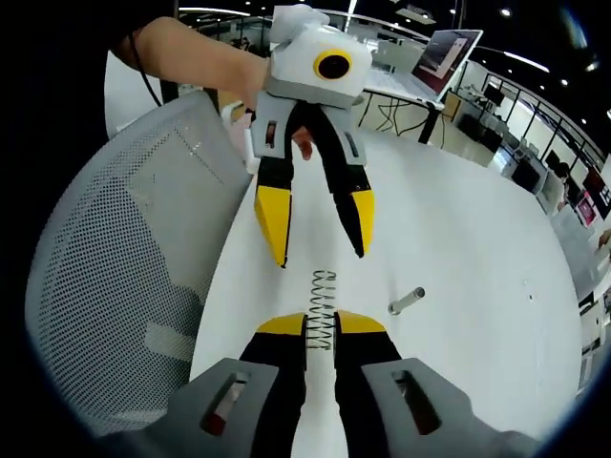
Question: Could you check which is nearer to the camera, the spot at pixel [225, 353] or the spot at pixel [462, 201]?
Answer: The spot at pixel [225, 353]

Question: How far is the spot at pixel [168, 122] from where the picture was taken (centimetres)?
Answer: 17.1 cm

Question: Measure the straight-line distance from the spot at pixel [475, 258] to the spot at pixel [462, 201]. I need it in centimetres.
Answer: 15.5 cm

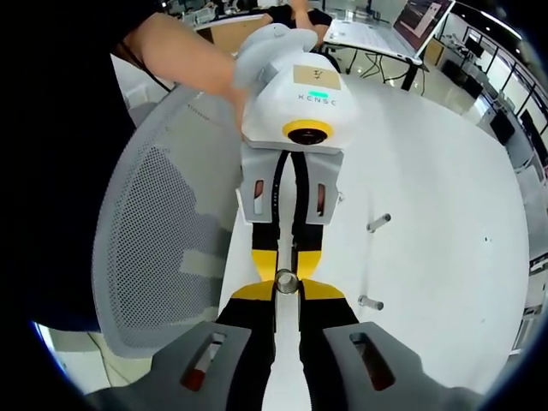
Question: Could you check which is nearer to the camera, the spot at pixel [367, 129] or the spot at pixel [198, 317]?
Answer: The spot at pixel [198, 317]

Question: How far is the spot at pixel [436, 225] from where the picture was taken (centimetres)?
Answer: 25.0 cm

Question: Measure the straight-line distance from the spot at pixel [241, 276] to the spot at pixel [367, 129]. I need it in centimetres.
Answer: 37.5 cm

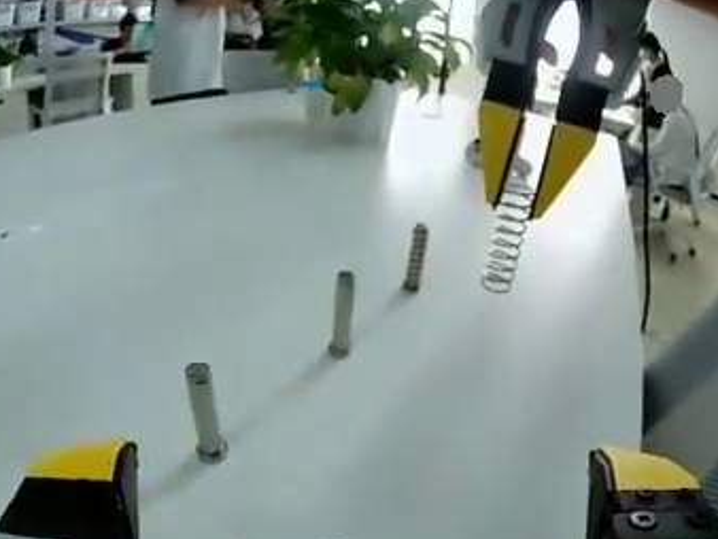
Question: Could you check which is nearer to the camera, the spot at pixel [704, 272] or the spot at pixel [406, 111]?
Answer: The spot at pixel [406, 111]

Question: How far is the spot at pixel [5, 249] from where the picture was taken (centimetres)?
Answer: 35.4 cm

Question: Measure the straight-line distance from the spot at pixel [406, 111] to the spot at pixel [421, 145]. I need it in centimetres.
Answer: 44.3 cm

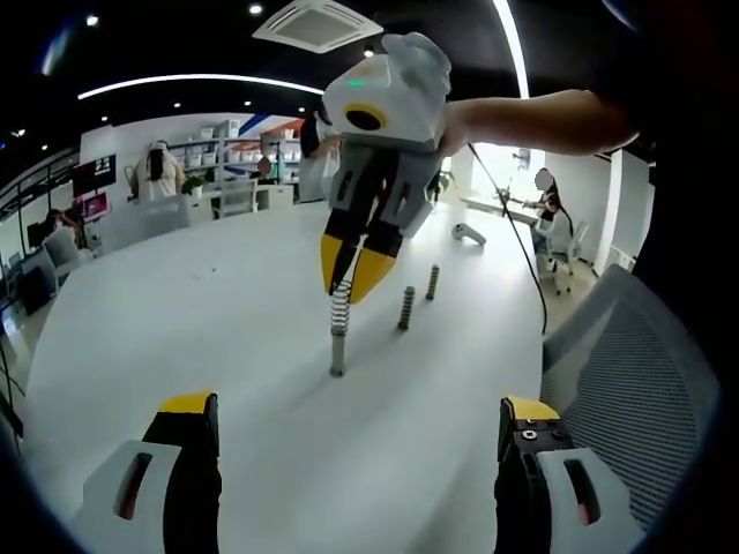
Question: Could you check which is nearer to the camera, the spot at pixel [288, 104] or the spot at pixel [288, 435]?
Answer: The spot at pixel [288, 435]

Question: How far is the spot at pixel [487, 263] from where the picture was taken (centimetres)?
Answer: 57.5 cm

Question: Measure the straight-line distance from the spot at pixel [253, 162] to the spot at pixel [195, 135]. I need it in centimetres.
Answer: 136.3 cm

